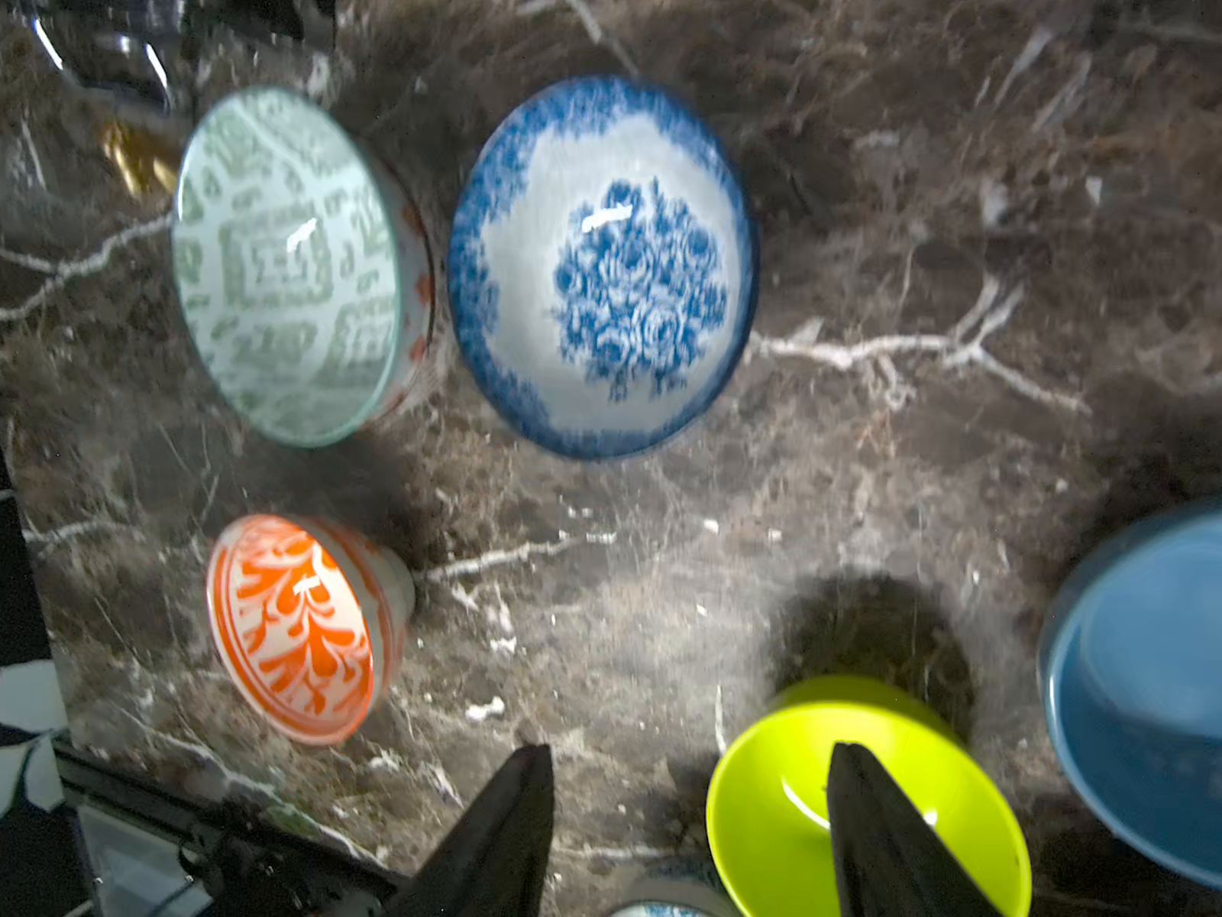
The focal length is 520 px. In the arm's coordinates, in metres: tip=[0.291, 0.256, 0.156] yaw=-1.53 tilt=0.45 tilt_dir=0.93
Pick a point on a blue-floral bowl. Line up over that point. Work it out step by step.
Blue-floral bowl: at (601, 262)
Spot straight below the gripper: (801, 532)
Gap right in the picture ≈ -0.083 m
Gap up in the picture ≈ 0.106 m
Picture right, in the arm's axes = (cos(yaw), sin(yaw)) = (cos(-1.53), sin(-1.53)) = (0.041, -0.999)
Picture up, in the arm's axes = (-sin(yaw), cos(yaw)) = (0.999, 0.041)
Move = gap right · picture right + gap up · picture up = -0.083 · (0.041, -0.999) + 0.106 · (0.999, 0.041) = (0.102, 0.087) m
Target = tip + move = (0.291, 0.256) + (0.102, 0.087) = (0.393, 0.343) m
Distance to move = √(0.102² + 0.087²) = 0.134 m
Lined up before moving (within 0.02 m)? 0.134 ≥ 0.02, so no
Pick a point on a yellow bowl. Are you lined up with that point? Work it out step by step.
Yellow bowl: at (769, 785)
Spot straight below the gripper: (801, 532)
Gap right in the picture ≈ -0.006 m
Gap up in the picture ≈ -0.105 m
Picture right, in the arm's axes = (cos(yaw), sin(yaw)) = (cos(-1.53), sin(-1.53)) = (0.041, -0.999)
Picture up, in the arm's axes = (-sin(yaw), cos(yaw)) = (0.999, 0.041)
Move = gap right · picture right + gap up · picture up = -0.006 · (0.041, -0.999) + (-0.105) · (0.999, 0.041) = (-0.105, 0.002) m
Target = tip + move = (0.291, 0.256) + (-0.105, 0.002) = (0.186, 0.258) m
Distance to move = √((-0.105)² + 0.002²) = 0.105 m
Lined up (within 0.02 m)? 0.105 ≥ 0.02, so no
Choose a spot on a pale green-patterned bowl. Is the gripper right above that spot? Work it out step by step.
Pale green-patterned bowl: at (301, 259)
Spot straight below the gripper: (801, 532)
Gap right in the picture ≈ -0.217 m
Gap up in the picture ≈ 0.110 m
Picture right, in the arm's axes = (cos(yaw), sin(yaw)) = (cos(-1.53), sin(-1.53)) = (0.041, -0.999)
Picture up, in the arm's axes = (-sin(yaw), cos(yaw)) = (0.999, 0.041)
Move = gap right · picture right + gap up · picture up = -0.217 · (0.041, -0.999) + 0.110 · (0.999, 0.041) = (0.101, 0.221) m
Target = tip + move = (0.291, 0.256) + (0.101, 0.221) = (0.392, 0.477) m
Distance to move = √(0.101² + 0.221²) = 0.243 m
Lined up (within 0.02 m)? 0.243 ≥ 0.02, so no
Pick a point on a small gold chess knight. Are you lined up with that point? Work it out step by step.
Small gold chess knight: at (143, 157)
Spot straight below the gripper: (801, 532)
Gap right in the picture ≈ -0.330 m
Gap up in the picture ≈ 0.163 m
Picture right, in the arm's axes = (cos(yaw), sin(yaw)) = (cos(-1.53), sin(-1.53)) = (0.041, -0.999)
Picture up, in the arm's axes = (-sin(yaw), cos(yaw)) = (0.999, 0.041)
Move = gap right · picture right + gap up · picture up = -0.330 · (0.041, -0.999) + 0.163 · (0.999, 0.041) = (0.149, 0.336) m
Target = tip + move = (0.291, 0.256) + (0.149, 0.336) = (0.440, 0.592) m
Distance to move = √(0.149² + 0.336²) = 0.368 m
Lined up (within 0.02 m)? 0.368 ≥ 0.02, so no
